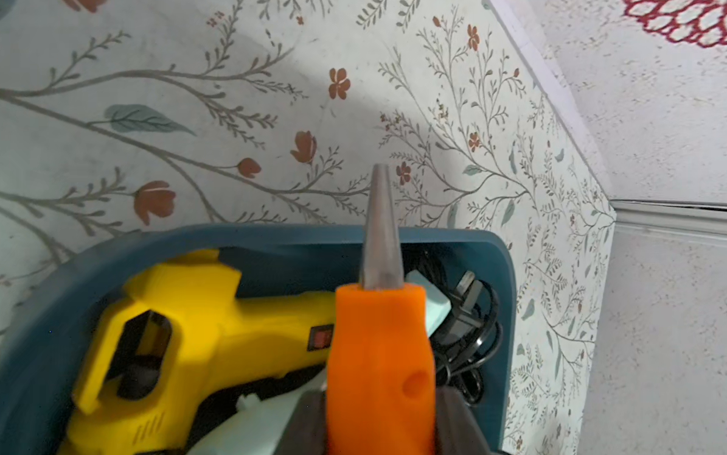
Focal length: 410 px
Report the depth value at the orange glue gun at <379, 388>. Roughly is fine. 8 cm.
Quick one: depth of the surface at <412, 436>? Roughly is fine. 8 cm.
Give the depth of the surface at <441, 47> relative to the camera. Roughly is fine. 26 cm.
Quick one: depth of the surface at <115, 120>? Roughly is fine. 15 cm.
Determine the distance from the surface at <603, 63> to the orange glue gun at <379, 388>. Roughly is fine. 42 cm.
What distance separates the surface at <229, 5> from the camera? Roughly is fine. 17 cm.
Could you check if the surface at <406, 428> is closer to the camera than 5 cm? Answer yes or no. No.
